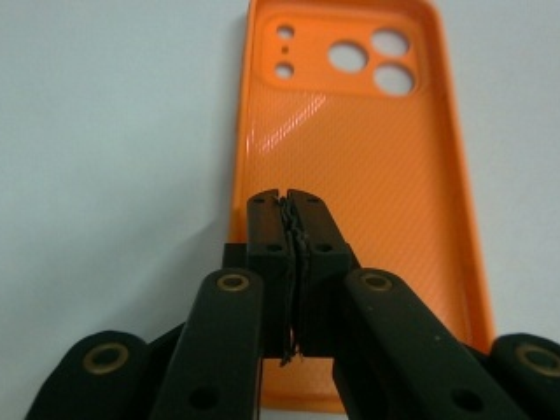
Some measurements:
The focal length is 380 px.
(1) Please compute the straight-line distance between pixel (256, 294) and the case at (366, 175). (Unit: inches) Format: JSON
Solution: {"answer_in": 3.3}
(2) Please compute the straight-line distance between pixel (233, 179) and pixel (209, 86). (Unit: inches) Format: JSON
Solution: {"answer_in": 1.7}
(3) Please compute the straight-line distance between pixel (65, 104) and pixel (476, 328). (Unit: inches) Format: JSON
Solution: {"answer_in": 6.2}
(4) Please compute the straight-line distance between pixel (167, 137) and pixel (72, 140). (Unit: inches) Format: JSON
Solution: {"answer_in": 1.3}
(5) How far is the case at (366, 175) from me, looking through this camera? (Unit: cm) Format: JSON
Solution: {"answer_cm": 13.5}
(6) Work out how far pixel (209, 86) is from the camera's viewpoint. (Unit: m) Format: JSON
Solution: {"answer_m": 0.143}
